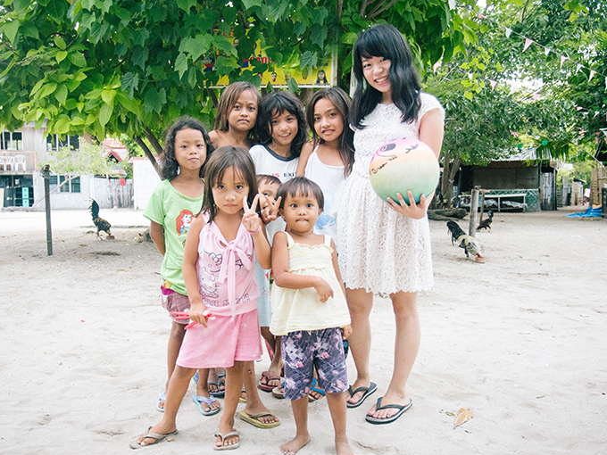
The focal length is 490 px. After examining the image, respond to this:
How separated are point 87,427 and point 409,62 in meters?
2.40

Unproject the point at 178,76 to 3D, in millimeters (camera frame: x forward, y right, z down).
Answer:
(5226, -1333, -1610)

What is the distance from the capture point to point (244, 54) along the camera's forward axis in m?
5.20

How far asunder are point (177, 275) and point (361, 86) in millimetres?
1380

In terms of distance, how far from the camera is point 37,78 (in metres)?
5.62

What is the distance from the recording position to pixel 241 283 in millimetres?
2310

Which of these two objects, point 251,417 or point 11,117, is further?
point 11,117

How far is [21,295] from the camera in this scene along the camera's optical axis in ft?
17.8

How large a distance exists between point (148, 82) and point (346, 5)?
2307mm

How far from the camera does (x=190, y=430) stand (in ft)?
7.86

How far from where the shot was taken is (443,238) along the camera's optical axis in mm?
11386

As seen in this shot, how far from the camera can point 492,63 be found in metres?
11.8

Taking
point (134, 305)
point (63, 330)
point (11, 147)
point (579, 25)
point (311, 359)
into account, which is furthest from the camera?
point (11, 147)

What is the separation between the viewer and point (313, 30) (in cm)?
488

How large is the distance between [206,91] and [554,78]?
476 inches

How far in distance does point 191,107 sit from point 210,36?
4.19 ft

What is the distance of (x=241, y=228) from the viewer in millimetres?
2324

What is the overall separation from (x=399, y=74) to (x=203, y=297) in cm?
145

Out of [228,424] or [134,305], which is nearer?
[228,424]

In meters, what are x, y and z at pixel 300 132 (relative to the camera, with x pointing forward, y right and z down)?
(2.86, -0.02, -0.55)

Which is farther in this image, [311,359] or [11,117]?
[11,117]

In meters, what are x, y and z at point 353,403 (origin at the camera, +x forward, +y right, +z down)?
(2.67, 0.27, 0.95)

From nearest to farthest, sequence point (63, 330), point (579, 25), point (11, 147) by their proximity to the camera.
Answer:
point (63, 330), point (579, 25), point (11, 147)
